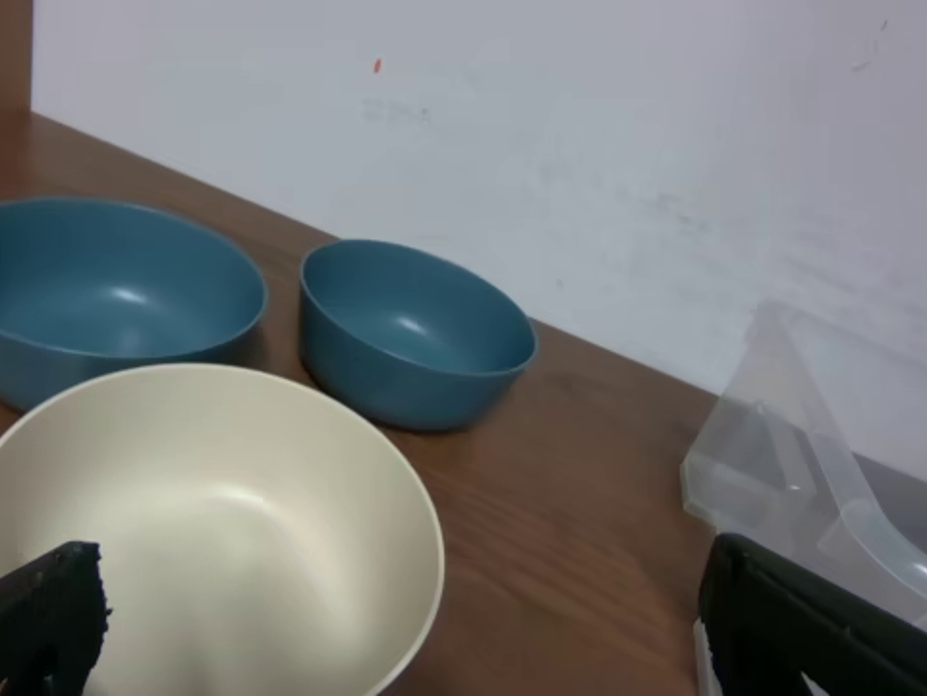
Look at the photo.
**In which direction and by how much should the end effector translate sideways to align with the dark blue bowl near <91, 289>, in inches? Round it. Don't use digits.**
Left: eight inches

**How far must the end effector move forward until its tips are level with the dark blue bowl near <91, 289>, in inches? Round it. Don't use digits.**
Twelve inches

